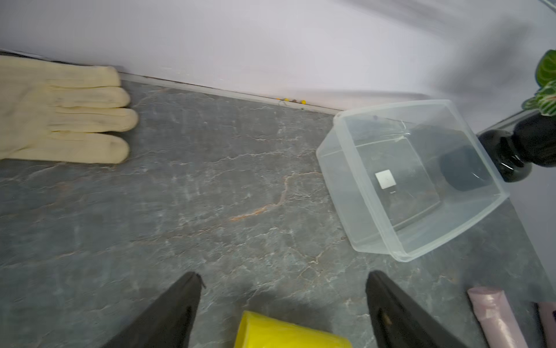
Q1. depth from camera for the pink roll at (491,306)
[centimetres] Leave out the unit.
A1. 30.6

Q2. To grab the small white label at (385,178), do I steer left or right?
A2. right

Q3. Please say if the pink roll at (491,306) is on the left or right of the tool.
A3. right

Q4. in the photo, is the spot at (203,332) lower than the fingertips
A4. yes

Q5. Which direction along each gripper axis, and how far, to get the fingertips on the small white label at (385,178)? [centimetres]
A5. 20.9 right; 9.6 down; 27.4 forward

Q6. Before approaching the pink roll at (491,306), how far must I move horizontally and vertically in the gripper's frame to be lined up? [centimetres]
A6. 33.4 right; 22.8 down

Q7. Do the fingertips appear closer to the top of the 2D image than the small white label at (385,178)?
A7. no

